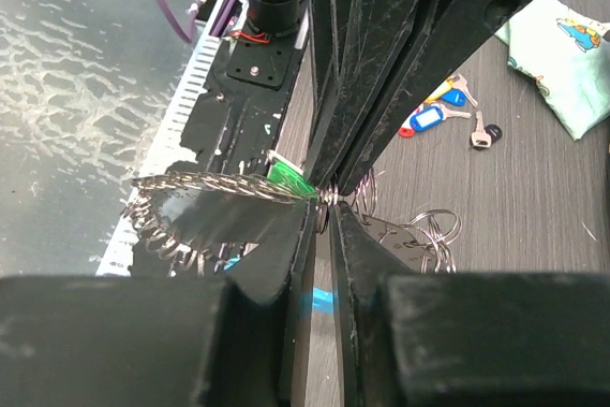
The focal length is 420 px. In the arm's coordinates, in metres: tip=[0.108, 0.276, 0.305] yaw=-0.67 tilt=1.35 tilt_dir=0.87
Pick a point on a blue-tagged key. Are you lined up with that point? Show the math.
Blue-tagged key: pixel (455, 97)
Where the gripper would land if it went straight down: (280, 314)
Error right in the picture ~ 0.207 m
Error up in the picture ~ 0.265 m
Picture right, in the arm's axes = (cos(yaw), sin(yaw)) = (cos(-0.67), sin(-0.67)) = (0.784, -0.621)
Picture up, in the arm's axes = (-sin(yaw), cos(yaw)) = (0.621, 0.784)
Move = error right * picture right + error up * picture up = 0.207 * (0.784, -0.621) + 0.265 * (0.621, 0.784) = (0.327, 0.079) m
New position = tip + move = (0.108, 0.276) + (0.327, 0.079) = (0.435, 0.355) m
Distance to move = sqrt(0.327**2 + 0.079**2) = 0.336 m
Lined up (within 0.02 m)? 0.336 >= 0.02, so no
